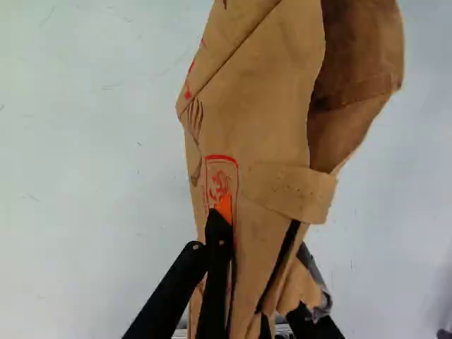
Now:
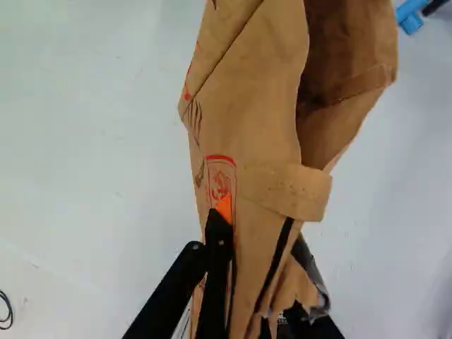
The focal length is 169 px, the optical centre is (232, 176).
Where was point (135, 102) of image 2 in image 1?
[44, 57]
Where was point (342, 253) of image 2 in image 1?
[340, 252]
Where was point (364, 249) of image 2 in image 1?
[365, 244]
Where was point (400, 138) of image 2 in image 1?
[407, 106]
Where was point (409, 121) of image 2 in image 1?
[417, 85]
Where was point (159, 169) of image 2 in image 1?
[88, 158]
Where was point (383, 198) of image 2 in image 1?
[387, 181]
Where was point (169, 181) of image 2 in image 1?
[106, 175]
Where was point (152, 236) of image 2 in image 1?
[90, 253]
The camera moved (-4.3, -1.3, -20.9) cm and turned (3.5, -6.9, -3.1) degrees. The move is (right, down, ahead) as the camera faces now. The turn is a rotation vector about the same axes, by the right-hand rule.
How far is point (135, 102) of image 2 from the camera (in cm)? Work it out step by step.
Match in image 1: (44, 57)
Lens distortion: too large to triangulate
Depth ≈ 78.7 cm
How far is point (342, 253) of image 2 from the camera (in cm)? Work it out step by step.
Match in image 1: (340, 252)
Lens distortion: small
Corrected for the turn = (340, 252) rotated by (-3.5, 6.9, 3.1) degrees = (370, 280)
Parallax in x = 370 - 342 = 28 px
Pixels from centre = 370 - 232 = 138 px
Depth = (focal length * move right - pixels from centre * move ahead) / parallax = (169 * (-4.3) - 138 * (-20.9)) / 28 = (-726.7 - (-2884.2)) / 28 = 2157.5 / 28 = 77.1 cm
